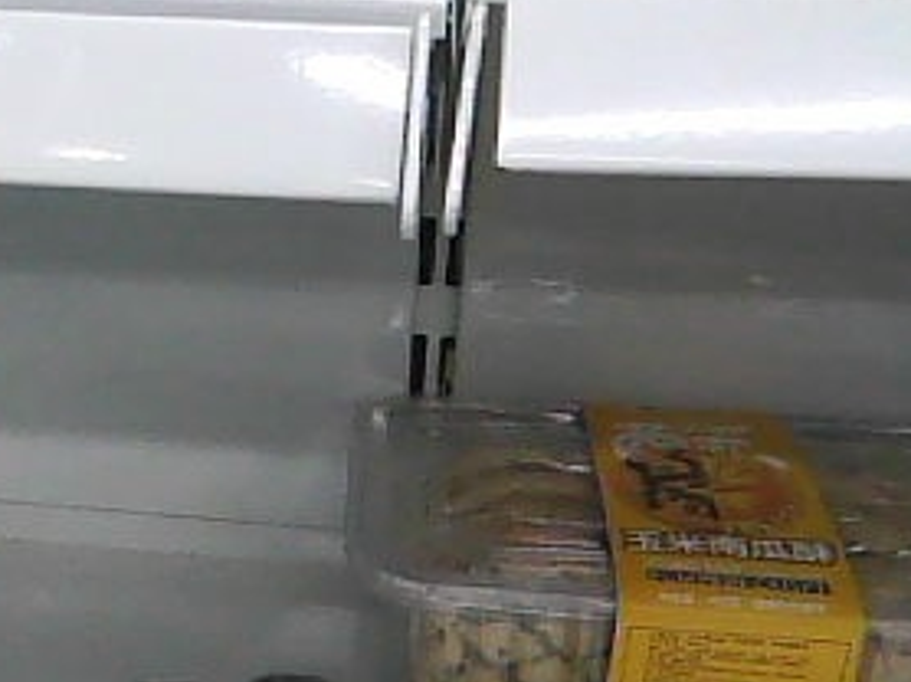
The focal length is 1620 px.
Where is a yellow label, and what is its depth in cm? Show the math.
Location: (735, 654)
Opposite edges: (622, 608), (861, 606)
Apparent span = sqrt((861 - 622)^2 + (608 - 606)^2) = 239 px
Physical span: about 7.1 cm
Distance = focal length * physical span / apparent span = 1620 * 7.1 / 239 = 48.1 cm
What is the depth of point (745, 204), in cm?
61.3
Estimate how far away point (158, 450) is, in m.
0.693
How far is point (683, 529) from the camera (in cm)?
53.0
